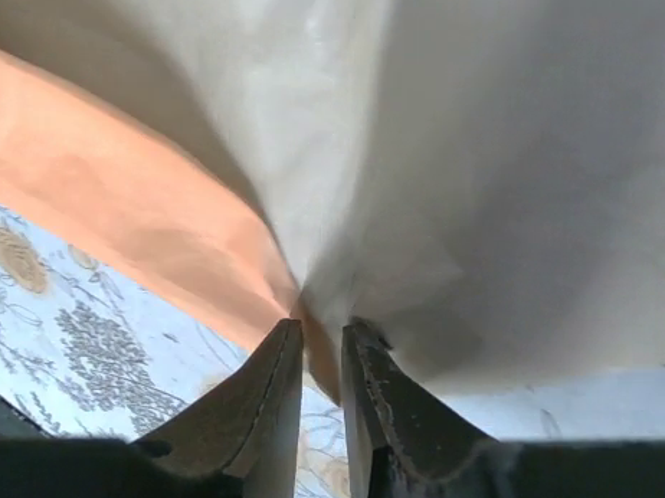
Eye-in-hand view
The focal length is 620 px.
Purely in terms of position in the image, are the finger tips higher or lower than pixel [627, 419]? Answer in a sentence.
The finger tips are higher in the image.
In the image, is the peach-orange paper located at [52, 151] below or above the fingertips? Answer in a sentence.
The peach-orange paper located at [52, 151] appears above the fingertips in the image.
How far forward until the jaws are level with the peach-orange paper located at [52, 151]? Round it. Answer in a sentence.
Along the tool axis, the peach-orange paper sits beyond the tool tip by 0.05 metres.
